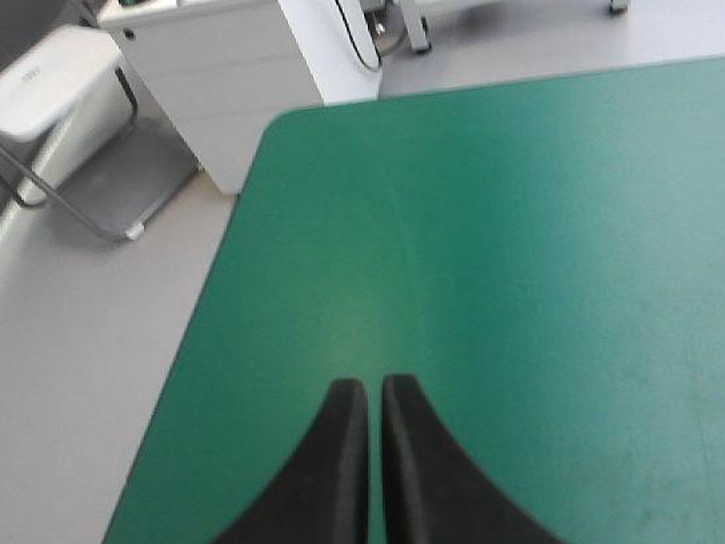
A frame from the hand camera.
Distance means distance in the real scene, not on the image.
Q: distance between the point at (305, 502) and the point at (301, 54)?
1.428 metres

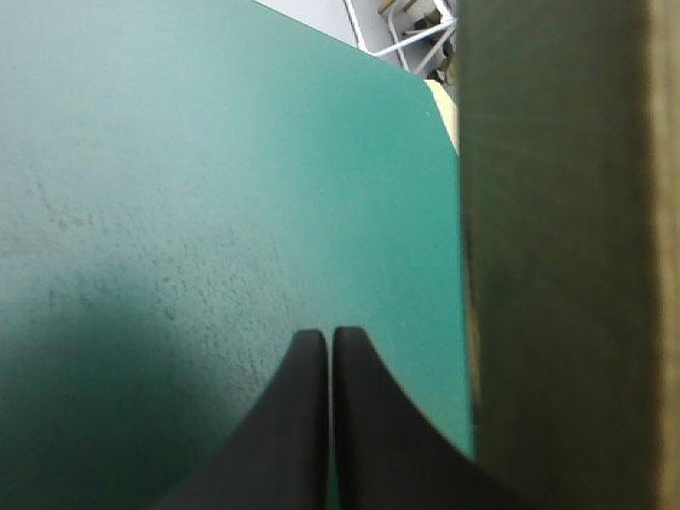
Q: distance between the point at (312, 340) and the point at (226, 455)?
0.037 metres

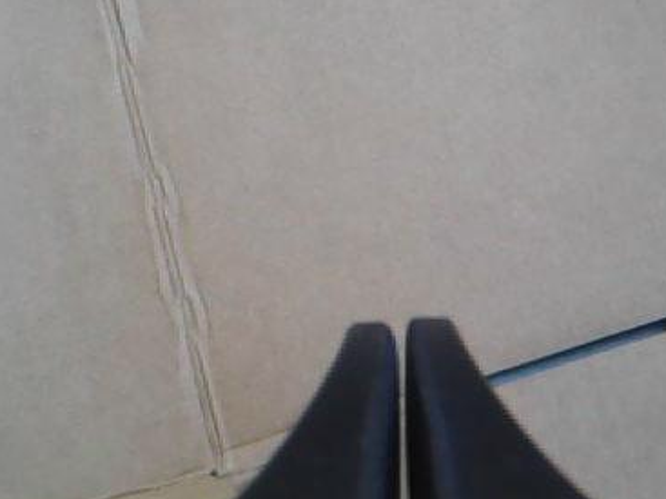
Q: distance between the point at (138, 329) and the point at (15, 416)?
0.040 metres

